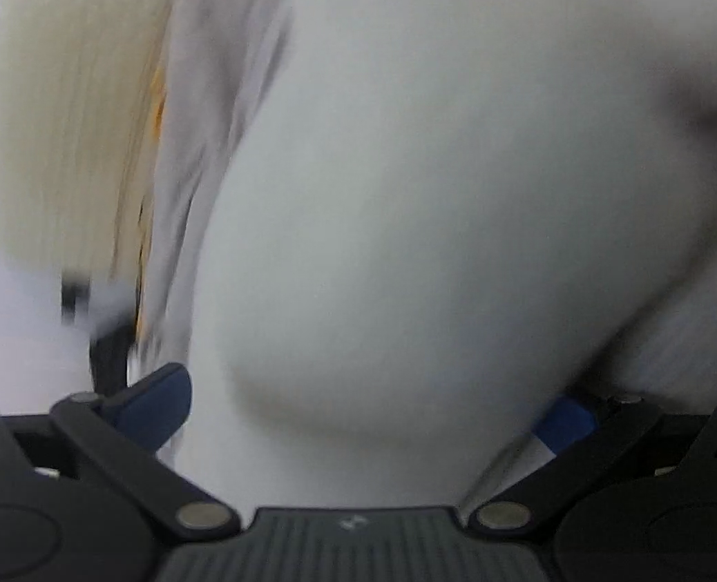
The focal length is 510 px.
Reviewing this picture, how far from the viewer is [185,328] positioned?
77.1 cm

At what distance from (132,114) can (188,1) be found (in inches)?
17.52

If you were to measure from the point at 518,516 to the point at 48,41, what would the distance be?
110.5 cm

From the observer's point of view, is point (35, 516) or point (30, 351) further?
point (30, 351)

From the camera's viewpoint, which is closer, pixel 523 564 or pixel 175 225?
pixel 523 564

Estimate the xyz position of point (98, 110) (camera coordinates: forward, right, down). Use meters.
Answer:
(0.921, -0.543, -0.365)

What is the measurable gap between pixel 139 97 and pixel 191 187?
374 mm

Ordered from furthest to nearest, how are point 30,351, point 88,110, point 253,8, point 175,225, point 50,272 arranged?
point 30,351
point 50,272
point 88,110
point 175,225
point 253,8

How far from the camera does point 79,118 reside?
92.1cm

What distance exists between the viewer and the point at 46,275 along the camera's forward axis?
1.25 meters

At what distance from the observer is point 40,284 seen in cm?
127.0

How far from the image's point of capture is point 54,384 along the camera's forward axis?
1419mm

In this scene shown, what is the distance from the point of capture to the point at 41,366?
1.43 m

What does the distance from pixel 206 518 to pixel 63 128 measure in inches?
44.25

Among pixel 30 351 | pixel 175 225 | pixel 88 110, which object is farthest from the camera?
pixel 30 351

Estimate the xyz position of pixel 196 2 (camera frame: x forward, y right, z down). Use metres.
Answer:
(0.571, -0.214, -0.374)

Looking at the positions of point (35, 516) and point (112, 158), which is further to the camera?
point (112, 158)

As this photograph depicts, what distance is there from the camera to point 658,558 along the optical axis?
0.05 metres

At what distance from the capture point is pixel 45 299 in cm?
131.0

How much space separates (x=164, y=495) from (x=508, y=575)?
0.149ft

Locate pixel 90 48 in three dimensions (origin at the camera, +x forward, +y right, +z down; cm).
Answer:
(83.2, -53.4, -46.8)

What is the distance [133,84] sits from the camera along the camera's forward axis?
0.90 m

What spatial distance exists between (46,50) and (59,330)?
2.952 ft
